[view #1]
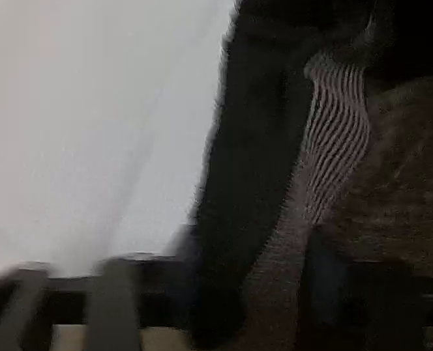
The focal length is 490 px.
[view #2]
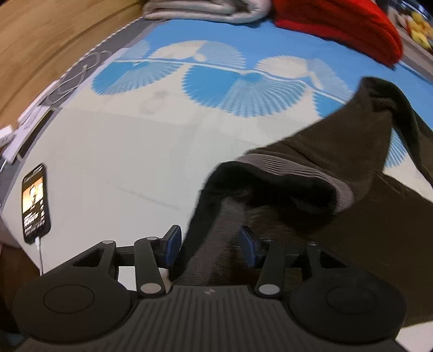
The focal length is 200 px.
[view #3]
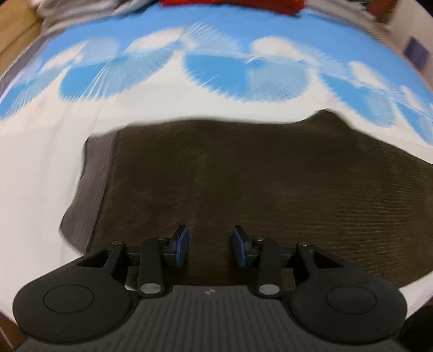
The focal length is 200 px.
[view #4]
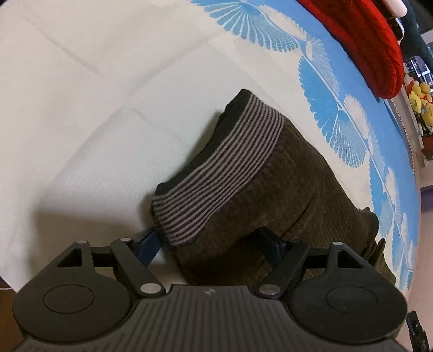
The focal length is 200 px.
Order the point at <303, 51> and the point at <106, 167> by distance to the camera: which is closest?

The point at <106, 167> is closer to the camera.

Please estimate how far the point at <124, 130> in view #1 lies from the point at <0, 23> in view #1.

Approximately 8.8 cm.

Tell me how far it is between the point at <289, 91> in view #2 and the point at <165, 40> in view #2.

Close to 43.6 cm.

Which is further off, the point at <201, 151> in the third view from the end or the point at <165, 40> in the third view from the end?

Farther: the point at <165, 40> in the third view from the end

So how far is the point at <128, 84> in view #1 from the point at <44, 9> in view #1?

6.2 cm or so.

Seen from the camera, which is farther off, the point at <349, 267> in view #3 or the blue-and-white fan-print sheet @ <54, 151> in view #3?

That's the blue-and-white fan-print sheet @ <54, 151> in view #3.

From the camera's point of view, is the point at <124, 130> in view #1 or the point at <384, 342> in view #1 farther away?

the point at <124, 130> in view #1

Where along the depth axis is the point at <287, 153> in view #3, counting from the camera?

Maybe 20.2 cm.

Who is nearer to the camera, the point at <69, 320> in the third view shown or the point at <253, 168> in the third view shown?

That's the point at <69, 320> in the third view shown.

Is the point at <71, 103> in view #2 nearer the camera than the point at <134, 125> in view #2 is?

no

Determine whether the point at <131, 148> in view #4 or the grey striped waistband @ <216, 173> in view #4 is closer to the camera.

The grey striped waistband @ <216, 173> in view #4 is in front.

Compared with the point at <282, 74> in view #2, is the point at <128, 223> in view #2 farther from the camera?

no

